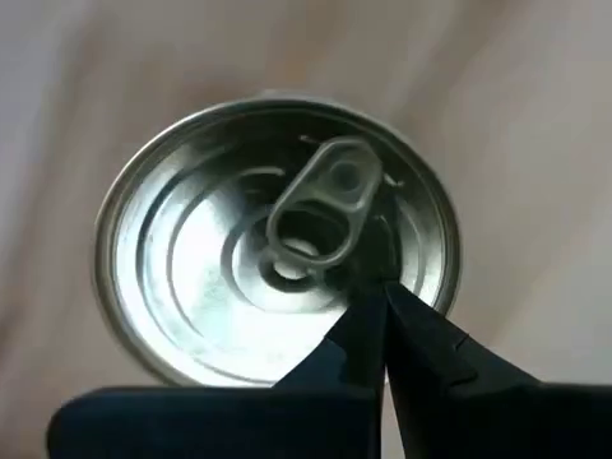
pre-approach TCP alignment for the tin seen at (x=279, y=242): 0.032 m left / 0.009 m up
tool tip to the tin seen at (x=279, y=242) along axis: 0.023 m
